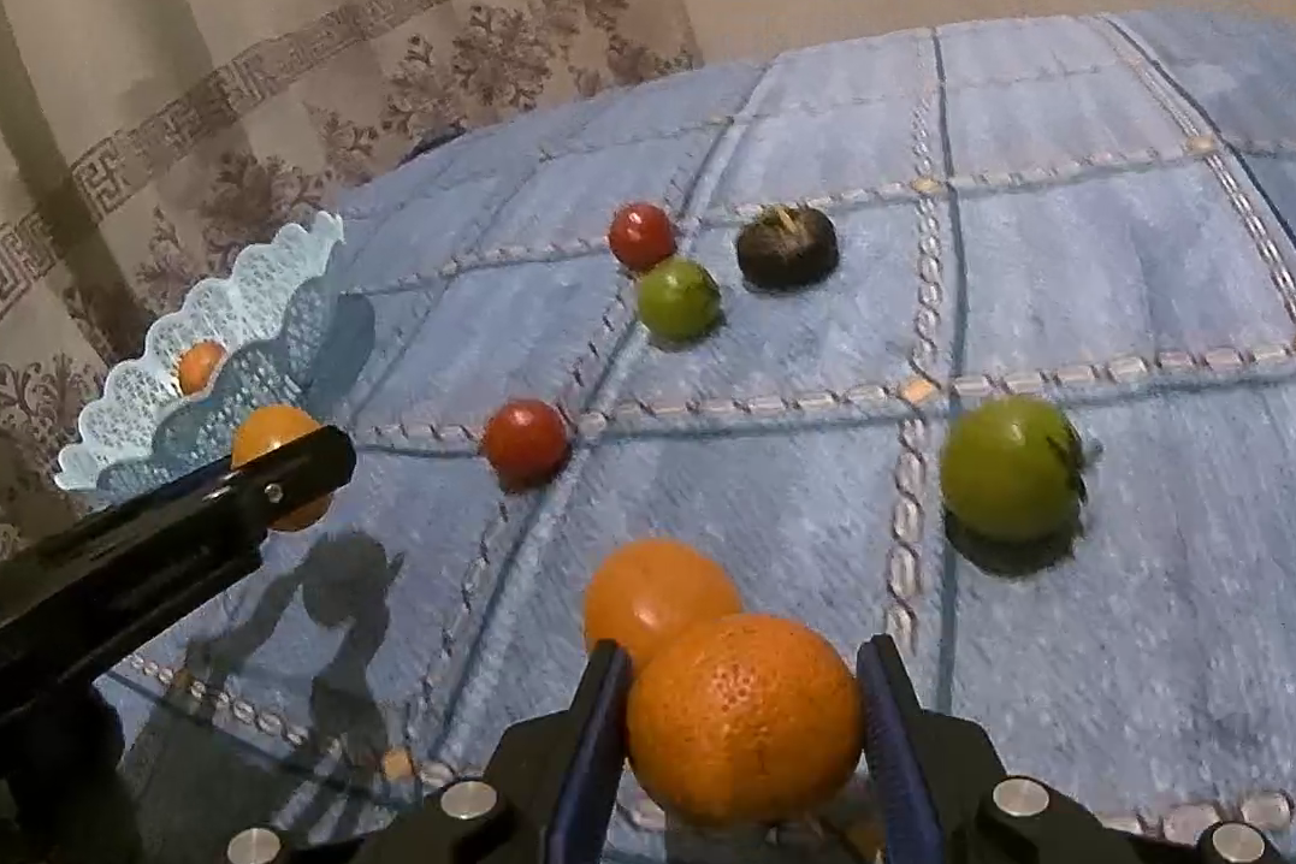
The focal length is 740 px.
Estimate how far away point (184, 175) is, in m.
0.450
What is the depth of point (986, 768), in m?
0.081
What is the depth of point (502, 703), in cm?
17.8
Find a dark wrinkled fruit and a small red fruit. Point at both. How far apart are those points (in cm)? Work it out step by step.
Dark wrinkled fruit: pixel (787, 248), depth: about 25.6 cm
Small red fruit: pixel (526, 443), depth: about 22.5 cm
Difference in the image plane: about 10.9 cm
Depth difference = 25.6 - 22.5 = 3.1 cm
Distance = sqrt(difference in the image plane^2 + depth difference^2) = sqrt(10.9^2 + 3.1^2) = 11.3 cm
